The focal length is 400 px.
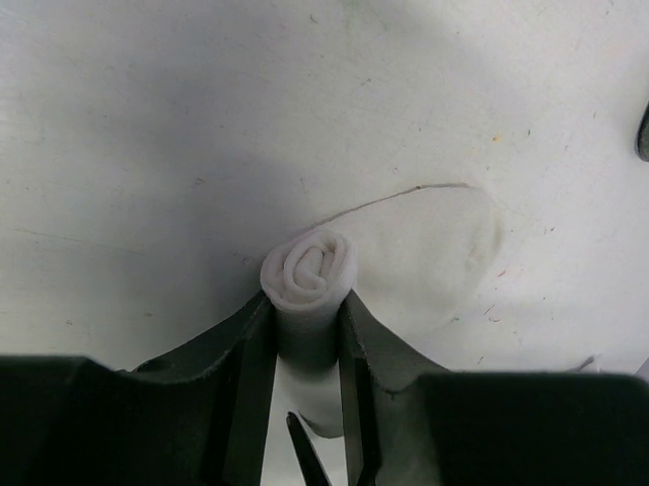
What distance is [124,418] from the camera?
38 mm

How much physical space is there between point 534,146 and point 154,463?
0.652ft

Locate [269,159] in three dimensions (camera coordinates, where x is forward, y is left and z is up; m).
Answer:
(0.124, 0.017, 0.027)

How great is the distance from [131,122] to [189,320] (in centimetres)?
7.0

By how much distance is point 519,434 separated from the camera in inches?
1.22

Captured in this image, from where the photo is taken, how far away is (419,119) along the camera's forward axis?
145mm

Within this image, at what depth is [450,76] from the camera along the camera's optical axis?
0.142 metres

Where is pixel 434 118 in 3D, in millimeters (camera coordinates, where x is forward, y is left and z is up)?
(149, -42, 48)

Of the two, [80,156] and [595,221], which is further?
[595,221]

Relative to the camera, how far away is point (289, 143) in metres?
0.125

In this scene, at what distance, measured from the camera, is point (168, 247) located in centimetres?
12.2

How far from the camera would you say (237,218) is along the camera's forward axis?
12.9 cm

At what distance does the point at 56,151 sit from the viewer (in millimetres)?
95

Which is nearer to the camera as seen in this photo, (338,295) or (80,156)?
(80,156)

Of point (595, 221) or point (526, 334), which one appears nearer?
point (595, 221)

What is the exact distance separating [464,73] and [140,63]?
110 millimetres

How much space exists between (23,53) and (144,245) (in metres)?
0.055

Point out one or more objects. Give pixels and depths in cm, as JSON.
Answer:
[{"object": "white sock", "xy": [309, 266], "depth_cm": 14.0}]
